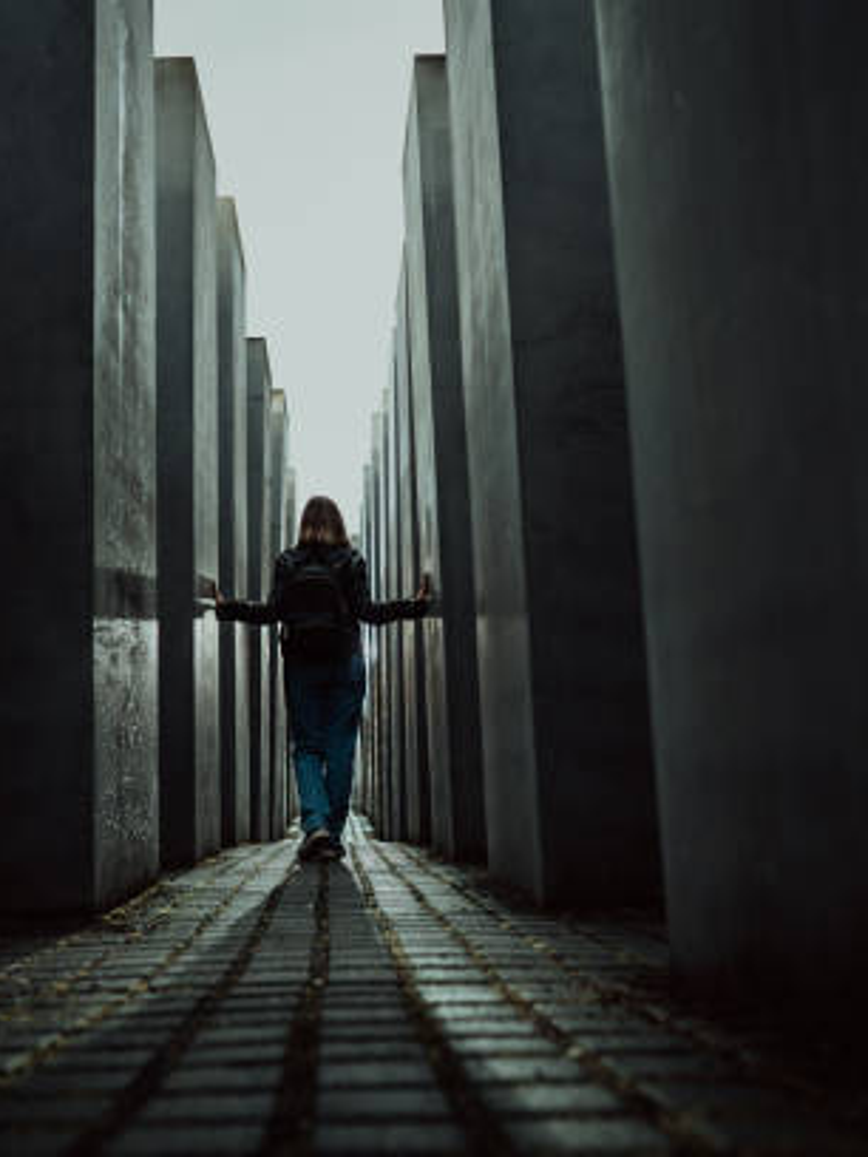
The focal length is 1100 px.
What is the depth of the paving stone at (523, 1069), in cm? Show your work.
Endpoints: (466, 1069), (581, 1073)
Physical size ≈ 22.5 cm
Apparent size = √((581 − 466)² + (1073 − 1069)²) = 115 px
Depth = focal length × physical size ÷ apparent size = 1100 × 22.5 ÷ 115 = 215.2 cm
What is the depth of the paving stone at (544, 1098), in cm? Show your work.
Endpoints: (487, 1098), (615, 1098)
Physical size ≈ 22.7 cm
Apparent size = 615 − 487 = 128 px
Depth = focal length × physical size ÷ apparent size = 1100 × 22.7 ÷ 128 = 195.1 cm
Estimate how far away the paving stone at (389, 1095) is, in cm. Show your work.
Endpoints: (317, 1100), (445, 1102)
Physical size ≈ 22.6 cm
Apparent size = √((445 − 317)² + (1102 − 1100)²) = 128 px
Depth = focal length × physical size ÷ apparent size = 1100 × 22.6 ÷ 128 = 194.2 cm
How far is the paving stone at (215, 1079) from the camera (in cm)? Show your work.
Endpoints: (169, 1078), (278, 1077)
Physical size ≈ 21.2 cm
Apparent size = √((278 − 169)² + (1078 − 1077)²) = 109 px
Depth = focal length × physical size ÷ apparent size = 1100 × 21.2 ÷ 109 = 213.9 cm
